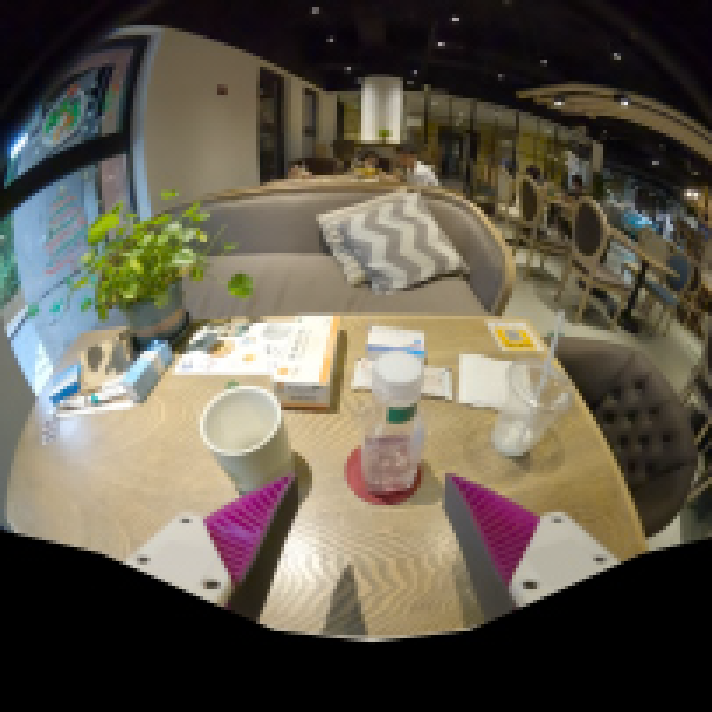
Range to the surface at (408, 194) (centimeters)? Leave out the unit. 120.0
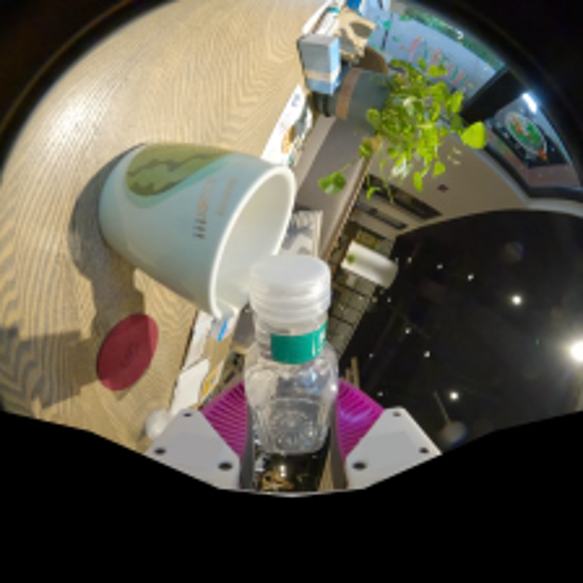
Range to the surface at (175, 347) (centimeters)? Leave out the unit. 27.0
